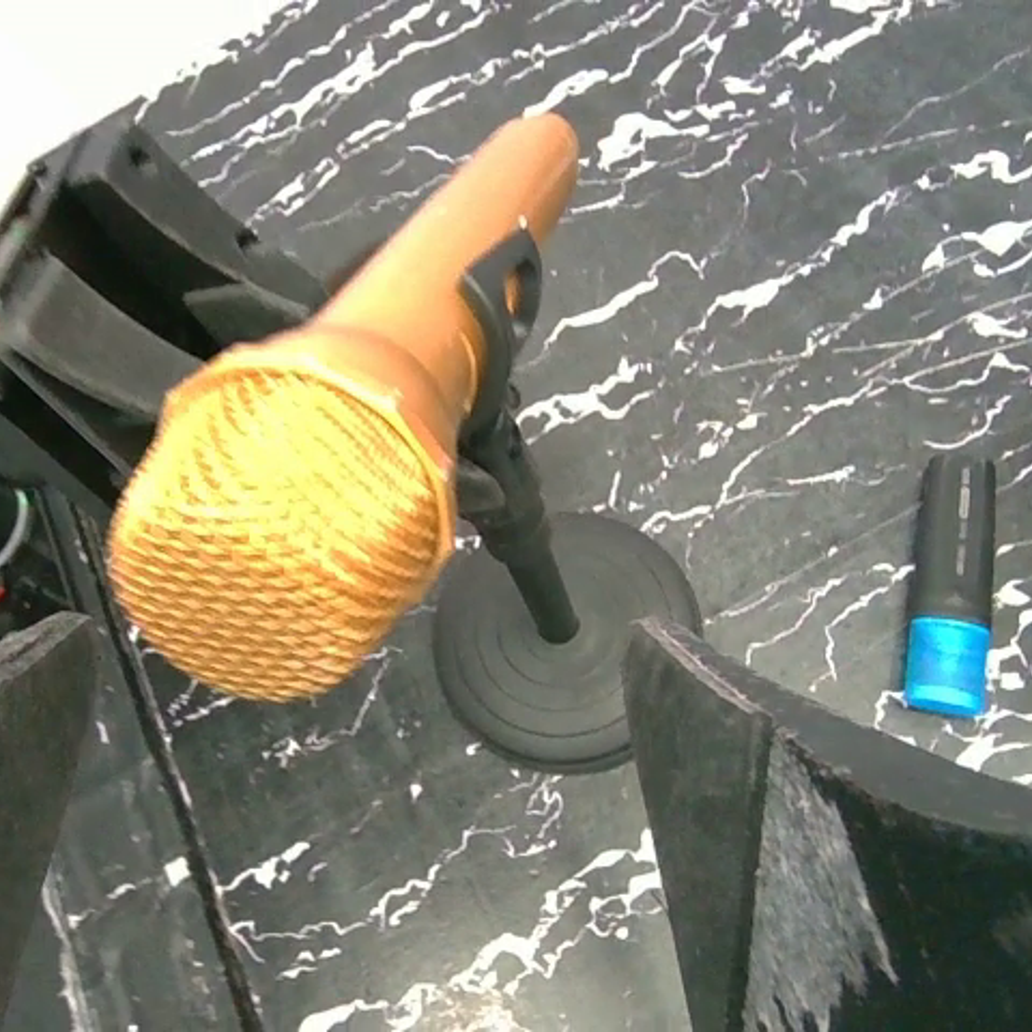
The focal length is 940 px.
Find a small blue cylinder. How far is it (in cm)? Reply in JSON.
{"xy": [944, 650], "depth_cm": 34.2}
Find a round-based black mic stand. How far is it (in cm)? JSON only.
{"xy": [547, 729], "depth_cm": 37.7}
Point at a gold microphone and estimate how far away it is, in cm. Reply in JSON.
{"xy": [280, 542], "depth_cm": 11.9}
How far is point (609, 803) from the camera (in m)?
0.369
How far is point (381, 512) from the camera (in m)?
0.125
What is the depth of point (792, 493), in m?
0.398
